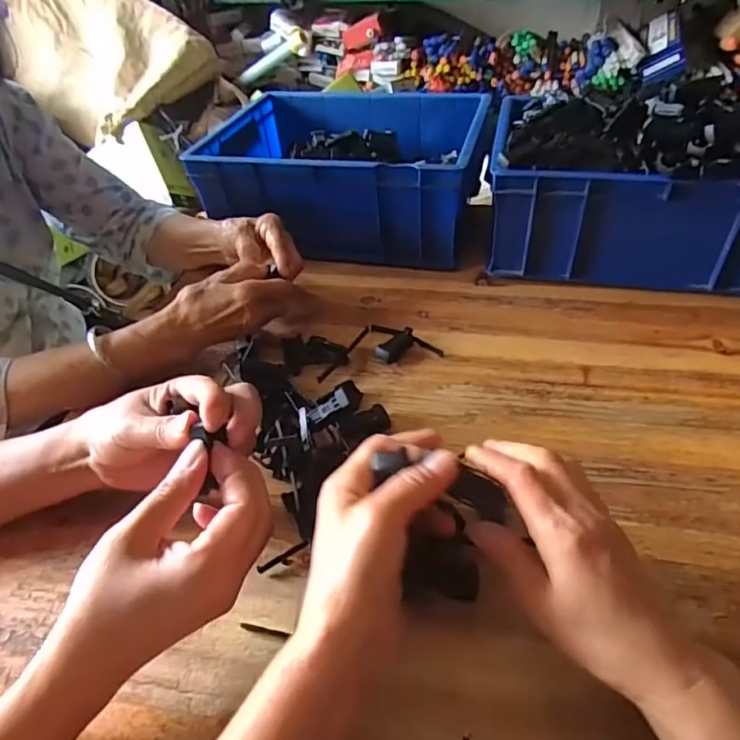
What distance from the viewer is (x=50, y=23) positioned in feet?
5.255

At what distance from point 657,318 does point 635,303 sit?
1.33 inches

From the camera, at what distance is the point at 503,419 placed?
1.535 feet

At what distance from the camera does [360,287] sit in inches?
25.13

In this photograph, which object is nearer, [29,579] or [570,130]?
[29,579]

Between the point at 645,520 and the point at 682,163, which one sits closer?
the point at 645,520

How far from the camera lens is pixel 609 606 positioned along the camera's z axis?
24.9 centimetres

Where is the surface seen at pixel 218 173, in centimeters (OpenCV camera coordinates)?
(-17.9, -23.1, 63.5)

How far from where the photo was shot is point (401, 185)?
584 mm

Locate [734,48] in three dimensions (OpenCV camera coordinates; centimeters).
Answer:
(97.1, -85.5, 143.3)

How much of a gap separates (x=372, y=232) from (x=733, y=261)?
1.257ft

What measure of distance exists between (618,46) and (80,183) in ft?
5.131

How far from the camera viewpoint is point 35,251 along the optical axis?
2.290 ft

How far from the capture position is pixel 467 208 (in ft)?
2.548

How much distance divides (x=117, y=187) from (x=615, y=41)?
155.0 centimetres

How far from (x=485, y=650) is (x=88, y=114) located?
1.750 metres

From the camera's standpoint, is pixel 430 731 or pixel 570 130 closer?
pixel 430 731

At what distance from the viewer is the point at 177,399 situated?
0.363 metres

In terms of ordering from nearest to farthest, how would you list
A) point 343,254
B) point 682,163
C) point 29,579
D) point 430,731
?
point 430,731, point 29,579, point 682,163, point 343,254

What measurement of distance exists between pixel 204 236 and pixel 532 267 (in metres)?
0.385

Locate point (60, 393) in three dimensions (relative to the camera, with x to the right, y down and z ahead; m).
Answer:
(-0.289, 0.022, 0.503)

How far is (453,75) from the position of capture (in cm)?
171.1

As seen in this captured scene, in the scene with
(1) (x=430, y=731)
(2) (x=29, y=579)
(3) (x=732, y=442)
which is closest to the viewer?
(1) (x=430, y=731)
